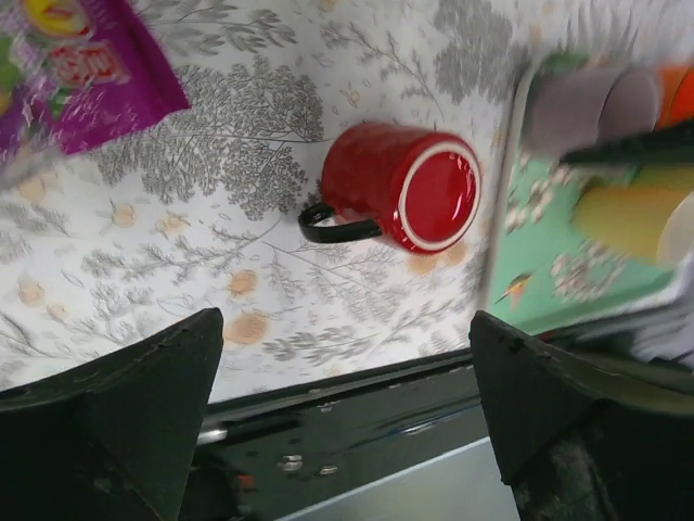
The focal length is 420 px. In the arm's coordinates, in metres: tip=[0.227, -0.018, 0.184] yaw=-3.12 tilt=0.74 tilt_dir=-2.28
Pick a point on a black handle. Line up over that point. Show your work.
Black handle: pixel (360, 230)
Spot straight below the gripper: (212, 219)
Error right in the image ~ 0.076 m
Error up in the image ~ -0.002 m
Image right, in the arm's axes = (cos(yaw), sin(yaw)) = (cos(-3.12), sin(-3.12)) = (-1.000, -0.022)
Image up, in the arm's axes = (-sin(yaw), cos(yaw)) = (0.022, -1.000)
Move = error right * image right + error up * image up = 0.076 * (-1.000, -0.022) + (-0.002) * (0.022, -1.000) = (-0.076, 0.000) m
Goal = tip + move = (0.227, -0.018) + (-0.076, 0.000) = (0.151, -0.018) m
Distance to move = sqrt((-0.076)**2 + 0.000**2) = 0.076 m
Already lined up (within 0.02 m)? 0.076 >= 0.02, so no
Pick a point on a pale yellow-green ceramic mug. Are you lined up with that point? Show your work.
Pale yellow-green ceramic mug: pixel (644, 223)
Spot straight below the gripper: (212, 219)
Error right in the image ~ 0.405 m
Error up in the image ~ -0.030 m
Image right, in the arm's axes = (cos(yaw), sin(yaw)) = (cos(-3.12), sin(-3.12)) = (-1.000, -0.022)
Image up, in the arm's axes = (-sin(yaw), cos(yaw)) = (0.022, -1.000)
Move = error right * image right + error up * image up = 0.405 * (-1.000, -0.022) + (-0.030) * (0.022, -1.000) = (-0.406, 0.021) m
Goal = tip + move = (0.227, -0.018) + (-0.406, 0.021) = (-0.179, 0.003) m
Distance to move = sqrt((-0.406)**2 + 0.021**2) = 0.407 m
Lined up (within 0.02 m)? 0.407 >= 0.02, so no
